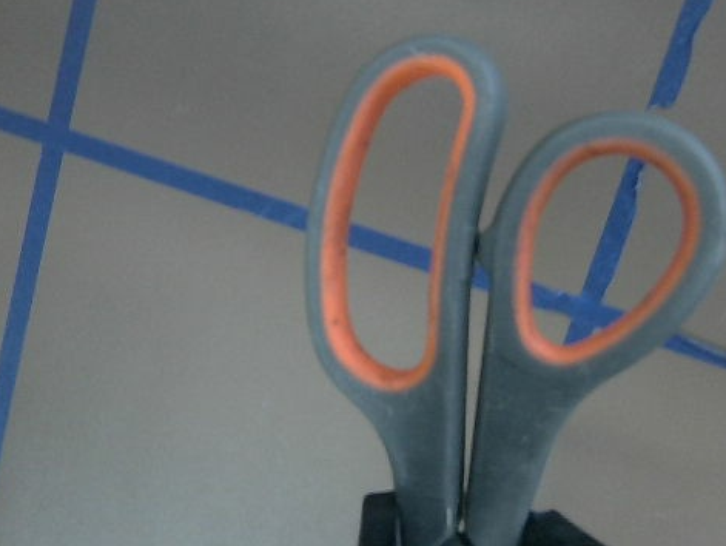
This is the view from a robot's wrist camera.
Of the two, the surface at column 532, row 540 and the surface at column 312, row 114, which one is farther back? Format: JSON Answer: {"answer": "surface at column 312, row 114"}
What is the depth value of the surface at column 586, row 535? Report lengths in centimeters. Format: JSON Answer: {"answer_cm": 13.4}
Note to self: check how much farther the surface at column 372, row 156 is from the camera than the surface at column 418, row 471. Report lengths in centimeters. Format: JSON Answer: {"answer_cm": 15.0}
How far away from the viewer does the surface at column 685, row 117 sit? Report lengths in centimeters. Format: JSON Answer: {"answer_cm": 26.8}
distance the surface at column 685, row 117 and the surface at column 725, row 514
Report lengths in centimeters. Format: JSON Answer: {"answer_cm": 16.2}
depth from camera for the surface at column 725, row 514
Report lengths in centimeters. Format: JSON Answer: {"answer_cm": 28.5}
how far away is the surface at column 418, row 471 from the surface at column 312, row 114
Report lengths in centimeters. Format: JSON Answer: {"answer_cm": 18.7}
